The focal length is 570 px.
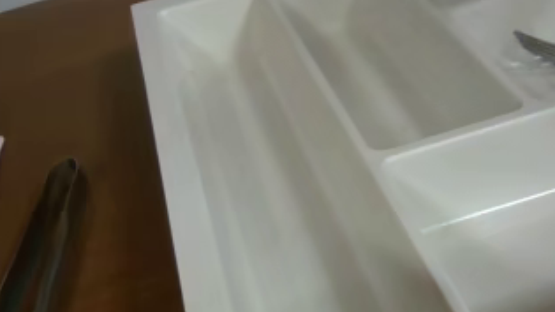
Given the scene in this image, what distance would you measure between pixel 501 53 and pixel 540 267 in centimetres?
15.8

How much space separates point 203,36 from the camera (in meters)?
0.40

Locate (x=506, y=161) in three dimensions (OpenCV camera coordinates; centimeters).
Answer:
(10.7, 0.3, 27.2)

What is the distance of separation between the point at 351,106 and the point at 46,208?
0.20 meters

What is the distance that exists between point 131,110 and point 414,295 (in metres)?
0.26

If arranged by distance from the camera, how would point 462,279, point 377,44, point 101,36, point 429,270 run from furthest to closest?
point 101,36, point 377,44, point 462,279, point 429,270

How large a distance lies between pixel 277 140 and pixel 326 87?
0.197 feet

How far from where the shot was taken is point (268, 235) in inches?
11.52

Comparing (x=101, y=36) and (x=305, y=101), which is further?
(x=101, y=36)

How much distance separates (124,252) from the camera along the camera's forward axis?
0.989ft

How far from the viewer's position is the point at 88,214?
328mm

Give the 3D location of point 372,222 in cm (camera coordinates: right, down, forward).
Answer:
(4.1, 2.9, 24.9)

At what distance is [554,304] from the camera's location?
0.794ft

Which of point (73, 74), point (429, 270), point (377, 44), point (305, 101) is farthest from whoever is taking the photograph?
point (73, 74)

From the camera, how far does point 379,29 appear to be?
0.40 m

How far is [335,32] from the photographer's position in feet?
1.40

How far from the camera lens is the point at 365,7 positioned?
41.5cm

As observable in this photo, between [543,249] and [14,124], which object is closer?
[543,249]

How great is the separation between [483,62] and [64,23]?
378 millimetres

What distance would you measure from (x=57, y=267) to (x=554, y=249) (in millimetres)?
247

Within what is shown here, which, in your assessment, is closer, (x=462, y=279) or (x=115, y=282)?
(x=462, y=279)

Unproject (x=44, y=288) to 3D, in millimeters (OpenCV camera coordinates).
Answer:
(-120, 68, 288)

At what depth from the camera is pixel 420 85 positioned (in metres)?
0.36
